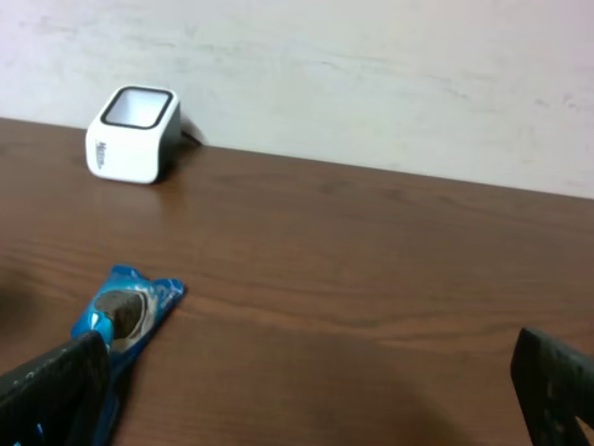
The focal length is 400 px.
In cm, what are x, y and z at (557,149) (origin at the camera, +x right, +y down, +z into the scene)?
(36.6, -10.4, 55.3)

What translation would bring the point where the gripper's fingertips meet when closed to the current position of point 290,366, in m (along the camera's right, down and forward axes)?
(-0.006, 0.067, 0.192)

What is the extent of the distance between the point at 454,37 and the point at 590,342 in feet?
1.23

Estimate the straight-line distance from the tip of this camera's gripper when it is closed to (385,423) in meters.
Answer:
0.19

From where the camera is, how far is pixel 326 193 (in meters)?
0.52

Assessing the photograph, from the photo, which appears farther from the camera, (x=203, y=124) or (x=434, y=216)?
(x=203, y=124)

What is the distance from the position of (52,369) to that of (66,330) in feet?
0.84

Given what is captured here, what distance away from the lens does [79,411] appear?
0.08m

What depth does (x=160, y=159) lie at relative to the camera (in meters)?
0.47

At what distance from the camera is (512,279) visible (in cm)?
40.1

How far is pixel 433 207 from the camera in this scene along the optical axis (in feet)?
1.68

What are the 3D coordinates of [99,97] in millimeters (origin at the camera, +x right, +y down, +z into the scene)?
(-285, -182, 582)

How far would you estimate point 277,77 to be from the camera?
0.54 m

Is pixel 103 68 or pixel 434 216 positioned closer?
pixel 434 216

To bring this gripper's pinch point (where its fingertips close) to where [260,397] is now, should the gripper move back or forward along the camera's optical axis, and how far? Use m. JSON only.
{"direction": "forward", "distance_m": 0.168}

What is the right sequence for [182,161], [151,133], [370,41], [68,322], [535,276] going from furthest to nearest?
[182,161]
[370,41]
[151,133]
[535,276]
[68,322]

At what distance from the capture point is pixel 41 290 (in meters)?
0.33

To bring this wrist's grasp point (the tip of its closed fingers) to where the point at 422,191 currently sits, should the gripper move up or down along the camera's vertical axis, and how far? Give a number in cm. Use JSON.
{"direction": "up", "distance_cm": 7.8}

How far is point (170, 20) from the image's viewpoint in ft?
1.70

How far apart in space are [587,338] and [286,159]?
416 millimetres

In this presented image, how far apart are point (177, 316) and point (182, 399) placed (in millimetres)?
74

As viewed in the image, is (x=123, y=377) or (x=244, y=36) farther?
(x=244, y=36)

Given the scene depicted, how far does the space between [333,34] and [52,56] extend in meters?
0.39

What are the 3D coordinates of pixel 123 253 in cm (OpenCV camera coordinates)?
(-16.1, 2.8, 37.5)

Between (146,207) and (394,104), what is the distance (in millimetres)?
346

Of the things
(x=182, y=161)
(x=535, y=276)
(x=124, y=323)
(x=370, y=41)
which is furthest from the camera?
(x=182, y=161)

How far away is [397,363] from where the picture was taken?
11.69 inches
